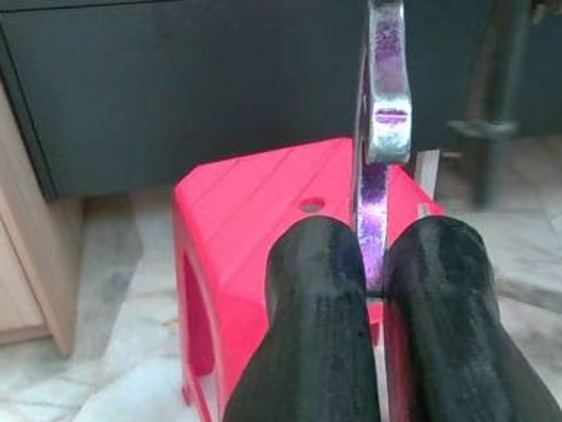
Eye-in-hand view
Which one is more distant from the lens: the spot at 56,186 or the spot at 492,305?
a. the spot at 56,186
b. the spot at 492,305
a.
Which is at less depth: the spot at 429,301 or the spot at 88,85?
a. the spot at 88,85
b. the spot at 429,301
b.
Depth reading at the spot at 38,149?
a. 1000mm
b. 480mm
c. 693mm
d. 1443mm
a.
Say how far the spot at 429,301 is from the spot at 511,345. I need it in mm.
12mm
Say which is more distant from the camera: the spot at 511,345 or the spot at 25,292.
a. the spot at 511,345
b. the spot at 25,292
b.
